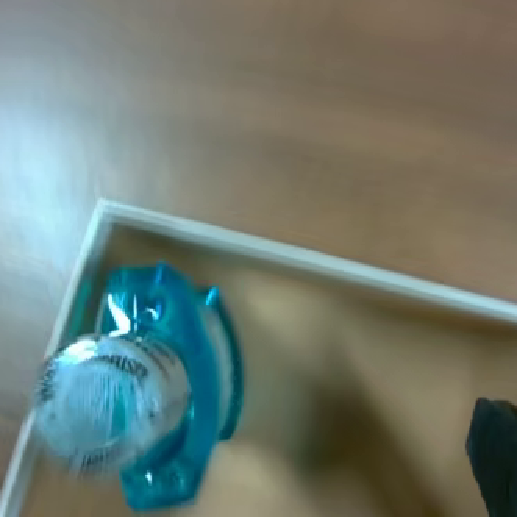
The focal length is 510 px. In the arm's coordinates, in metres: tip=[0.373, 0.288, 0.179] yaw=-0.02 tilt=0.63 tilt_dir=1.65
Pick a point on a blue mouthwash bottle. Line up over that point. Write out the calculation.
Blue mouthwash bottle: at (141, 385)
Where the gripper would land: (264, 365)
Offset right in the image ≈ -0.024 m
Offset up in the image ≈ 0.005 m (measured in the arm's xy plane; from this camera angle, the point appears below the landing spot)
Image right, in the arm's axes = (cos(yaw), sin(yaw)) = (cos(-0.02), sin(-0.02)) = (1.000, -0.020)
Image up, in the arm's axes = (-sin(yaw), cos(yaw)) = (0.020, 1.000)
Move = offset right × image right + offset up × image up = -0.024 × (1.000, -0.020) + 0.005 × (0.020, 1.000) = (-0.024, 0.005) m
Goal = tip + move = (0.373, 0.288) + (-0.024, 0.005) = (0.349, 0.293) m
Length of the move = √((-0.024)² + 0.005²) = 0.025 m
Lined up already (within 0.02 m)? 0.025 ≥ 0.02, so no
